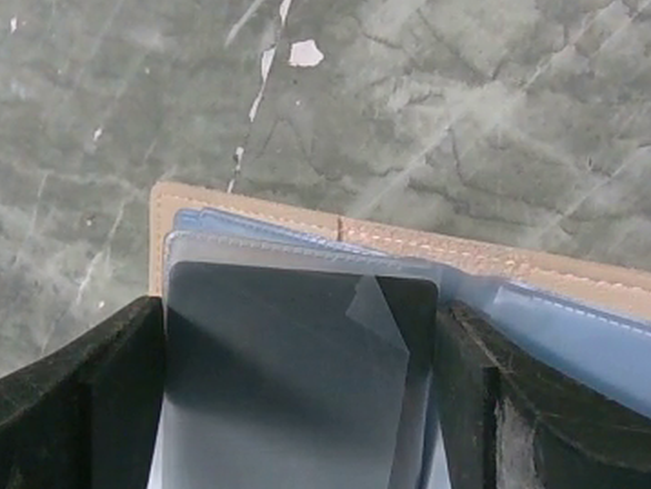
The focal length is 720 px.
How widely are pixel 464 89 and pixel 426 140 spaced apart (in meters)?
0.01

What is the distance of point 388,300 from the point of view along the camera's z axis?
142mm

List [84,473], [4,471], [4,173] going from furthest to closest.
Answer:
[4,173], [84,473], [4,471]

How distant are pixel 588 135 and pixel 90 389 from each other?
97 millimetres

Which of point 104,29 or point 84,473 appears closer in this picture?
point 84,473

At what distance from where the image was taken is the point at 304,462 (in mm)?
150

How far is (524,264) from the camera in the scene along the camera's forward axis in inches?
5.63

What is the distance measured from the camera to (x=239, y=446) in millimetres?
149

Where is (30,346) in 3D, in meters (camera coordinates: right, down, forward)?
(-0.098, 0.034, 0.238)

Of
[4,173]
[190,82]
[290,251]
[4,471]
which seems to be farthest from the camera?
[4,173]

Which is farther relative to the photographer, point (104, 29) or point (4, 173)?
point (4, 173)

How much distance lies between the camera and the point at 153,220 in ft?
0.65

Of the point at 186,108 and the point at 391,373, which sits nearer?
the point at 391,373

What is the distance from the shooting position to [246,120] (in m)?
0.17

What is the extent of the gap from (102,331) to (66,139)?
0.349 feet

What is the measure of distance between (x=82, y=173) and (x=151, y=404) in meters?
0.10

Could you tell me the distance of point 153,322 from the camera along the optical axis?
13.4 centimetres

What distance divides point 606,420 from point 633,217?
0.196ft

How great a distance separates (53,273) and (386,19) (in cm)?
13.5

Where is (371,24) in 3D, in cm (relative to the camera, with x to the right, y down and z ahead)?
(1.0, -4.7, 15.1)

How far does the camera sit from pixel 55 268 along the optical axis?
223 mm

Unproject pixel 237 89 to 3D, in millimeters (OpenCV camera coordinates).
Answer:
(-21, -38, 173)

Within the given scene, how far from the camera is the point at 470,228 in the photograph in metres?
0.15
